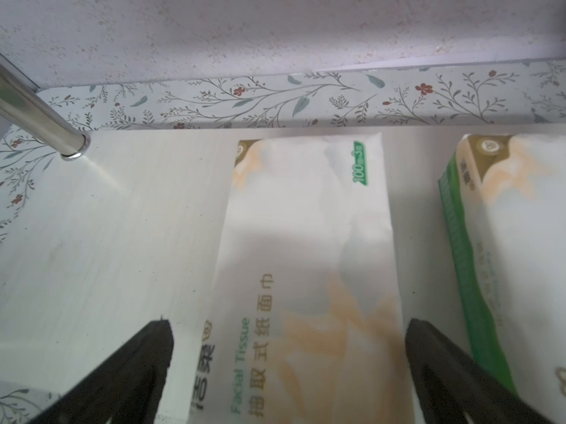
Input: Horizontal and vertical move so the jaws point at the white pack at [306, 225]? [cm] No need to be exact.
Output: Right by 1 cm, up by 2 cm.
Input: With 7 cm more along my pointing direction, would I still be short of the white pack at [306, 225]? Reply YES or NO.
Output: NO.
